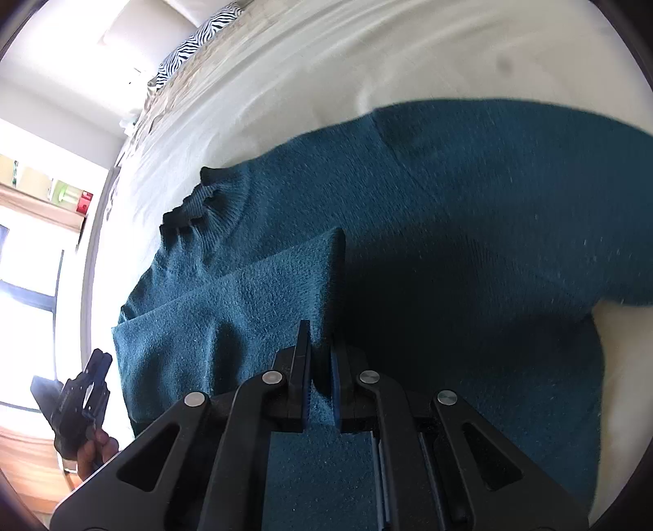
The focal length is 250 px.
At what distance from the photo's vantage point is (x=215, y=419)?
0.210 feet

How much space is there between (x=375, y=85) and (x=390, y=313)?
0.604ft

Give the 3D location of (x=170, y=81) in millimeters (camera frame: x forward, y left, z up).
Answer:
(685, 629, 760)

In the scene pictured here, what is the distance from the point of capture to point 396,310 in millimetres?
127

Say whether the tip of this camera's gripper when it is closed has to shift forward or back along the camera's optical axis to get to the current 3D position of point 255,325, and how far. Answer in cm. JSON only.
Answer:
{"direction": "forward", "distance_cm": 3.4}

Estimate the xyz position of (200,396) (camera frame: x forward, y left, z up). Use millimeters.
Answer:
(67, 40, -43)

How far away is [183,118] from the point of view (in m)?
0.37

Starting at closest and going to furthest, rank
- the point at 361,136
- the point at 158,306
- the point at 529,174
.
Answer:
the point at 529,174
the point at 361,136
the point at 158,306

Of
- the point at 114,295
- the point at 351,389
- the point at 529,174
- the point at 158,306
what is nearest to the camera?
the point at 351,389

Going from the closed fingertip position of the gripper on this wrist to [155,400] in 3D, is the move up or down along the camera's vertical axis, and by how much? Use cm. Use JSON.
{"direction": "down", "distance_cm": 11.2}

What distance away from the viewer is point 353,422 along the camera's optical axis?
0.217ft

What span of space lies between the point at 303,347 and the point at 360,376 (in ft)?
0.10

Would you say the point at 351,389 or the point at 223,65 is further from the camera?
the point at 223,65

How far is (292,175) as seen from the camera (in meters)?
0.19

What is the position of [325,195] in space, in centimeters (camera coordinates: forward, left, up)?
(17.0, -0.2, 4.9)

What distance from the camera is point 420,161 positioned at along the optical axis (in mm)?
143

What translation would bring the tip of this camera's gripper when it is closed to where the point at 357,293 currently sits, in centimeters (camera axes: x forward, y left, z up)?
(1.1, -1.9, 2.1)

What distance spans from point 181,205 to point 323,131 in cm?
18.6

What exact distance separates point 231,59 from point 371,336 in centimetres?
55.1

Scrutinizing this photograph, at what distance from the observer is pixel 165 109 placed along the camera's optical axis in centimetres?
51.9

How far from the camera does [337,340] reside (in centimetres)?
10.7

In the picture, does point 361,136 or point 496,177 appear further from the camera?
point 361,136

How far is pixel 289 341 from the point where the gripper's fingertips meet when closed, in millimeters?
28

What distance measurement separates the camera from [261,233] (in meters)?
0.19

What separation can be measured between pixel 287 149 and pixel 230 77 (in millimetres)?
273

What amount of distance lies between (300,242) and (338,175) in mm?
55

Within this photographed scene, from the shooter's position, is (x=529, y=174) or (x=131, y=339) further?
(x=131, y=339)
